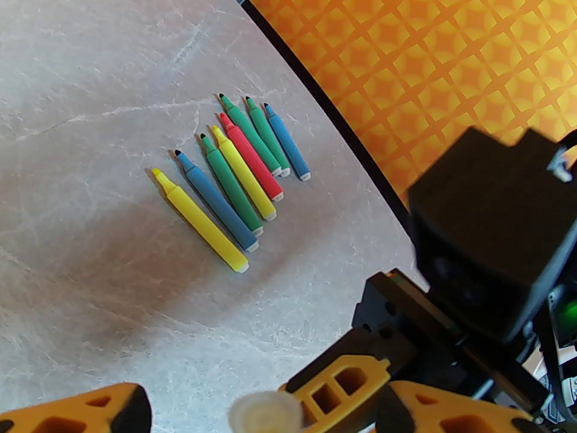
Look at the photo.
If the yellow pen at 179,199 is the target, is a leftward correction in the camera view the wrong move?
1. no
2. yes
1
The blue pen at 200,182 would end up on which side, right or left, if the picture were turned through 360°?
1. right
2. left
2
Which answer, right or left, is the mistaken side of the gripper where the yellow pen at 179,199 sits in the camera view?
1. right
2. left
1
